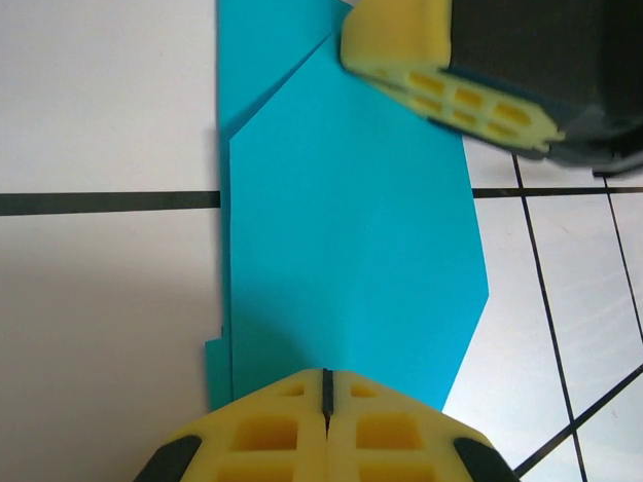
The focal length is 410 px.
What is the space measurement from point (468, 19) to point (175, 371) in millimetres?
99

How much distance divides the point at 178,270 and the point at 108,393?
26 mm

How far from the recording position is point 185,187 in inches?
3.52

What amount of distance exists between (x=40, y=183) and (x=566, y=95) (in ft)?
0.35

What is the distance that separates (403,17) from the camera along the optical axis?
0.330ft

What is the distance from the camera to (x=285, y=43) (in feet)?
0.37

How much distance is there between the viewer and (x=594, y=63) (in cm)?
8.6

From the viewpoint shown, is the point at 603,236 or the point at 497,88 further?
the point at 603,236

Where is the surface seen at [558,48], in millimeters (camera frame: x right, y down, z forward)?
(51, -41, 87)

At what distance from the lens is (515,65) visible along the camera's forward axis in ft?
0.29

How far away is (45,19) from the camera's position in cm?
7.9

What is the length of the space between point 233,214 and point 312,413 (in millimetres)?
47

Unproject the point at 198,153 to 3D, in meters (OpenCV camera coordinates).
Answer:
(-0.028, -0.020, 0.092)

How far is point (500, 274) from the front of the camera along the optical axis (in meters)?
0.15

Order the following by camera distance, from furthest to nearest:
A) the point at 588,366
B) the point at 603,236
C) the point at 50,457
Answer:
the point at 603,236 → the point at 588,366 → the point at 50,457

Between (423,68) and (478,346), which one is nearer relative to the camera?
(423,68)

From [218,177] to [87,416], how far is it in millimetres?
54

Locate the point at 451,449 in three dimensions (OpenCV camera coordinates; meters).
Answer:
(0.020, 0.032, 0.061)

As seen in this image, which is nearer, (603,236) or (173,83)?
(173,83)

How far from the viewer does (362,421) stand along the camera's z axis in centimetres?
7.1

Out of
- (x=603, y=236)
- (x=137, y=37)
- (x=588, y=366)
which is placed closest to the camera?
(x=137, y=37)

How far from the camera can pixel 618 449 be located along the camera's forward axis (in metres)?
0.19

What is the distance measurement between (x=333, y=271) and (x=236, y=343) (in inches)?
1.27
